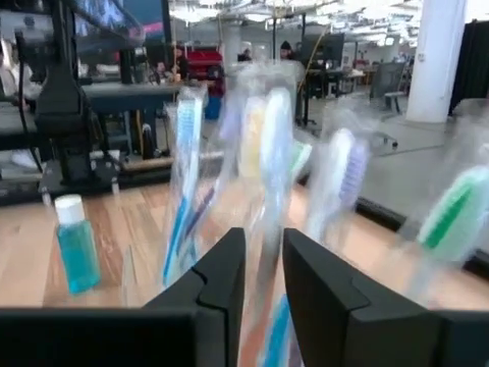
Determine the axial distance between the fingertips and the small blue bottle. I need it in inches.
6.7 inches
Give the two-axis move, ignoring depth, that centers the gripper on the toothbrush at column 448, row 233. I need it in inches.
right 2.1 inches / up 0.4 inches
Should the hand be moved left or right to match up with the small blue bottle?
left
